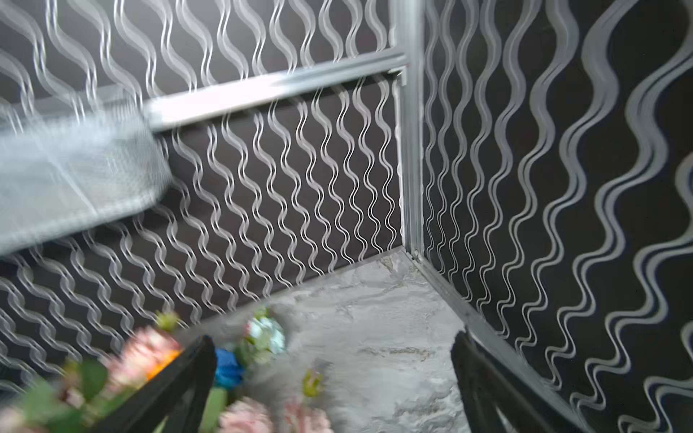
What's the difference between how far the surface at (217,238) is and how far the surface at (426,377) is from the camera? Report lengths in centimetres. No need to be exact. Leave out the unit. 14
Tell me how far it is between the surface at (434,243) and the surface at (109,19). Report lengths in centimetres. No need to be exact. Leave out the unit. 68
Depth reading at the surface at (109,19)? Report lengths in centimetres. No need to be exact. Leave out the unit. 33
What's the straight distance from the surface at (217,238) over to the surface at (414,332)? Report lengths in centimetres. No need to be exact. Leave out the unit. 42
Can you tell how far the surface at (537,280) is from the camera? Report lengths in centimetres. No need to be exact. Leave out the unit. 32
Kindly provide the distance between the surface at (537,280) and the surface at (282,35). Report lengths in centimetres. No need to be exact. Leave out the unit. 51
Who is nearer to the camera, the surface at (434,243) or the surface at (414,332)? surface at (414,332)
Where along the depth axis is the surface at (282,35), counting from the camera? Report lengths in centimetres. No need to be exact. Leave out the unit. 39
